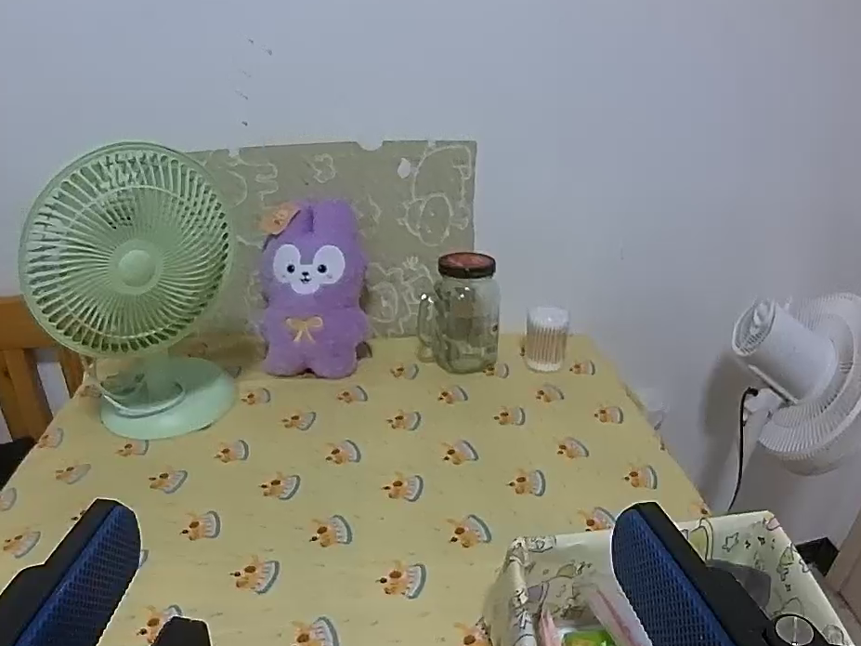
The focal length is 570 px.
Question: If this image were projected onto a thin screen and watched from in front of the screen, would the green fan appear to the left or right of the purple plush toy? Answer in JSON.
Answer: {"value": "left"}

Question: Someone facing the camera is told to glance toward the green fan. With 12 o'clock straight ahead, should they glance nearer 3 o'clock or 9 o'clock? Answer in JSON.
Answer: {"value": "3 o'clock"}

